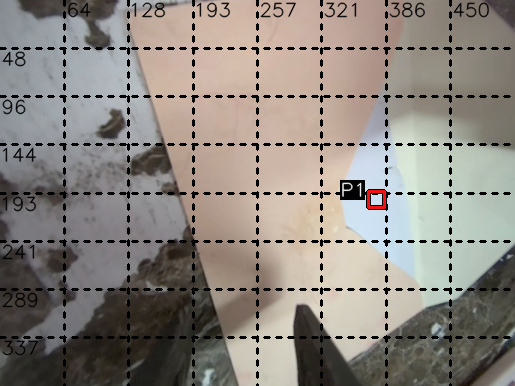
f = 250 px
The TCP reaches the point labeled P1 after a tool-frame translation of 6 centimetres right, 2 centimetres up and 4 centimetres forward.
